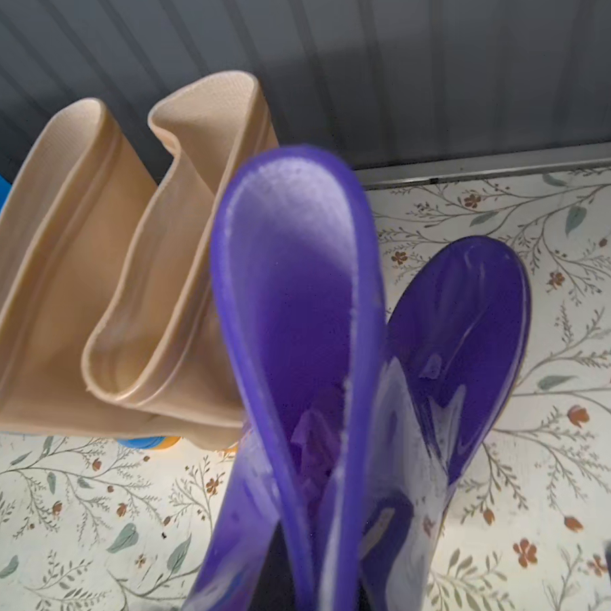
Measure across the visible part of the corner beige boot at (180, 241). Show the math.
True size ≈ 15.1 cm
Edges: (159, 413), (201, 79)
Size in pixels = √((201 − 159)² + (413 − 79)²) = 337 px
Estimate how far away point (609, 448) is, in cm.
34.4
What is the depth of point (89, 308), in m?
0.24
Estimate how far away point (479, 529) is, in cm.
34.8
